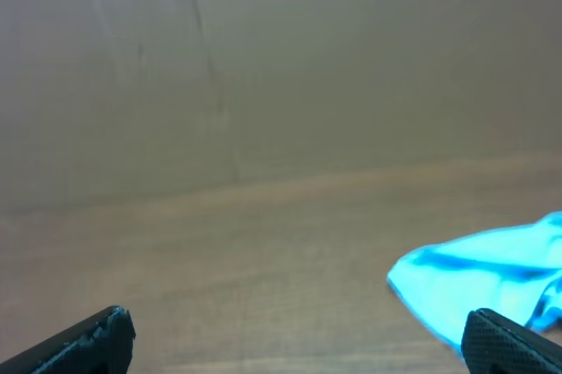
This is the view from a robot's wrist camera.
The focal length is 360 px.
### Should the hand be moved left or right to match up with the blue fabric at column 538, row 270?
right

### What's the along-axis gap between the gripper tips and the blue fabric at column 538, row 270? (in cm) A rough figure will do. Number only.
20

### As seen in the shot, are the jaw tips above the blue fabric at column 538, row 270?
no

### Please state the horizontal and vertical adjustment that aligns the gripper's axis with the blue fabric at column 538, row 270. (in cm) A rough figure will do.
right 22; down 12

